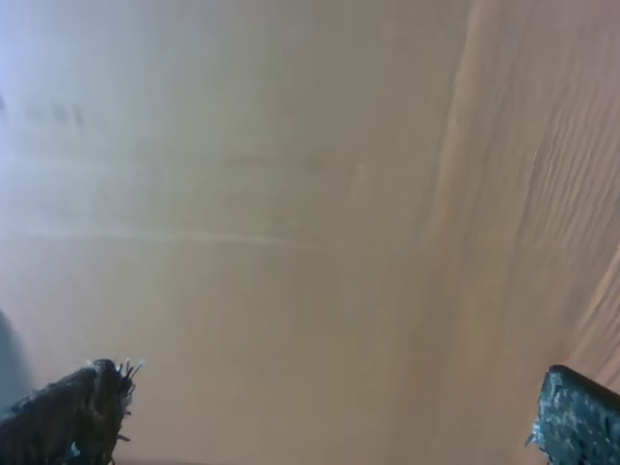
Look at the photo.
Which is nearer to us in this shot, the surface at (76, 364) or the surface at (456, 196)?
=> The surface at (456, 196) is the nearer one.
What is the depth value of the surface at (478, 164)?
=> About 437 mm from the camera.
From where this photo was taken, how far away is the surface at (146, 253)?
=> Roughly 705 mm from the viewpoint.
Straight-line distance, the surface at (146, 253) to the surface at (558, 249)?
=> approx 609 mm
